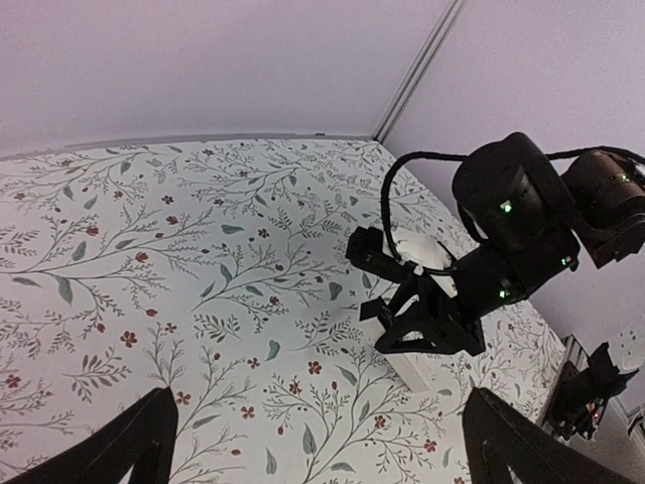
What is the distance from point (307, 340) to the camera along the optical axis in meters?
0.381

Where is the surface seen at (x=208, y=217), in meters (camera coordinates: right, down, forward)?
(-0.151, -0.026, 0.449)

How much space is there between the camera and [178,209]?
436 mm

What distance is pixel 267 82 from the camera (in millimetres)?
600

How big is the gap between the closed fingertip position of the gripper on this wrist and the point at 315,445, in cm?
25.2

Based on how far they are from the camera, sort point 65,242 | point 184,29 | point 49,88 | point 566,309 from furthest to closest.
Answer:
point 566,309, point 184,29, point 49,88, point 65,242

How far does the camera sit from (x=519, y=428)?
66 mm

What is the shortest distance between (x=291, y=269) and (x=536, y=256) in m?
0.300

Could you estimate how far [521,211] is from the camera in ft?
0.659

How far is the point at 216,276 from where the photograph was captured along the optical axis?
389mm

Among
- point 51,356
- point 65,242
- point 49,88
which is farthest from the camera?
point 49,88

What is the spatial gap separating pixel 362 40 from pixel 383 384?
25.67 inches

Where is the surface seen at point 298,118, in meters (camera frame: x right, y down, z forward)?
(-0.045, -0.257, 0.719)

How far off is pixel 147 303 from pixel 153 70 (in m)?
0.355

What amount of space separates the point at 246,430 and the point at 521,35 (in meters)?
0.895

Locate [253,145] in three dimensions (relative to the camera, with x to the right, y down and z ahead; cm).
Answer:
(-12.4, -17.1, 62.4)

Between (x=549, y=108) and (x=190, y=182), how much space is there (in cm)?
73.8

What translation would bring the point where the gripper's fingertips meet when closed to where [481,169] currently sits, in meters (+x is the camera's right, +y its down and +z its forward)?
(0.111, -0.099, 0.124)

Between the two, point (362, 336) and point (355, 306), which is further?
point (355, 306)

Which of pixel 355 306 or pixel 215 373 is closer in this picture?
pixel 215 373

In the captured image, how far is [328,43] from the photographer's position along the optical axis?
23.92 inches

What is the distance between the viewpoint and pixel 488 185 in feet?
0.669

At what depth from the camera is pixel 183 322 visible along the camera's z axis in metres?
0.332

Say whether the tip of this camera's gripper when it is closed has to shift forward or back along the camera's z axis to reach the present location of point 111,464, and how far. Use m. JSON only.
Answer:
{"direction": "back", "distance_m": 0.036}

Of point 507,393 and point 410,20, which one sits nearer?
point 507,393

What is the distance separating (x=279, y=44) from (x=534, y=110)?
564 mm

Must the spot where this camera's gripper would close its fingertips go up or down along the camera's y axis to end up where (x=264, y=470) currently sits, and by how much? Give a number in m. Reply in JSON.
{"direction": "down", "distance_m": 0.157}
